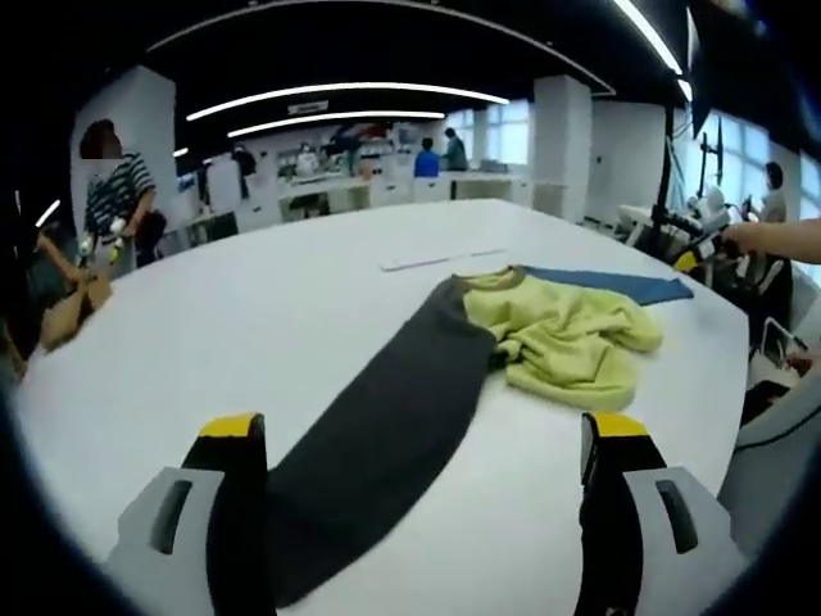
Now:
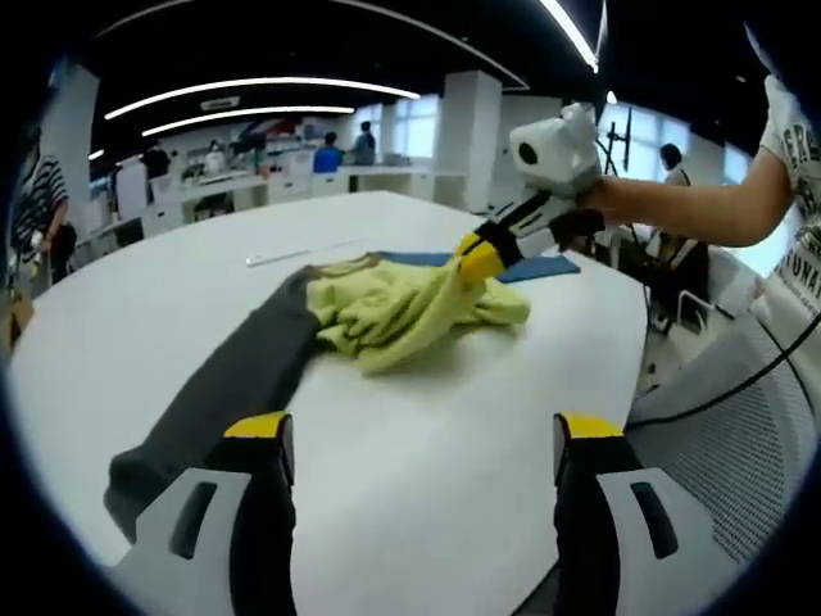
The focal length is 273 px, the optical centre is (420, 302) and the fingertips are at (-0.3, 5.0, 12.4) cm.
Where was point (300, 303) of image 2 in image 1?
[462, 316]
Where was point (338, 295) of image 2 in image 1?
[513, 313]
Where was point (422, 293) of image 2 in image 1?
[585, 315]
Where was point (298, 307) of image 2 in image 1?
[463, 321]
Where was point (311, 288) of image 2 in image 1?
[472, 301]
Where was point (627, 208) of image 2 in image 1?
[749, 238]
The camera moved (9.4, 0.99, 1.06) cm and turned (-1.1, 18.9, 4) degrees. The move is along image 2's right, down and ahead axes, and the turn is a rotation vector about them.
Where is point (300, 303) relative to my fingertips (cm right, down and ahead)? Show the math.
Same point in image 1: (462, 316)
Lens distortion: too large to triangulate
Depth by eye ≈ 32.0 cm
Right of the camera ≈ -15.1 cm
Down from the camera ≈ 0.2 cm
From the fingertips = (right, down, depth) − fingertips = (-15.1, 0.2, 32.0) − (-0.3, 5.0, 12.4) = (-14.8, -4.8, 19.6) cm
Between the fingers? no
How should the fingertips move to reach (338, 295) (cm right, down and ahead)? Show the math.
Same point in image 1: (513, 313)
Lens distortion: too large to triangulate
Depth by eye ≈ 28.8 cm
Right of the camera ≈ -9.0 cm
Down from the camera ≈ -0.7 cm
From the fingertips = (right, down, depth) − fingertips = (-9.0, -0.7, 28.8) − (-0.3, 5.0, 12.4) = (-8.7, -5.7, 16.4) cm
Between the fingers? no
